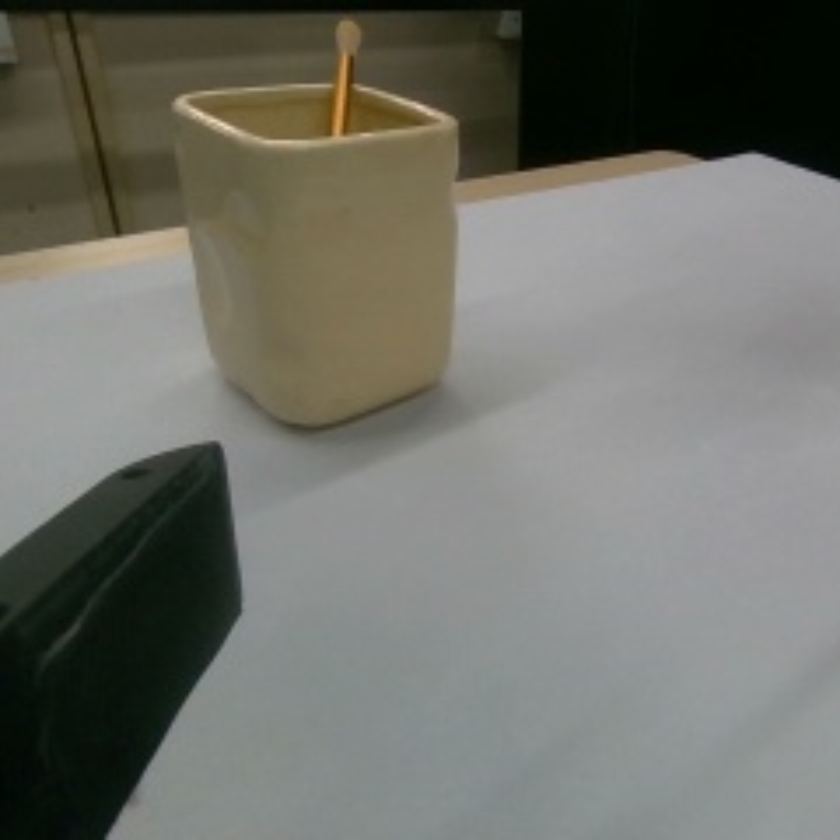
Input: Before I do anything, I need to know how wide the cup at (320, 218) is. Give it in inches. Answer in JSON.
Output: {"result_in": 3.8}
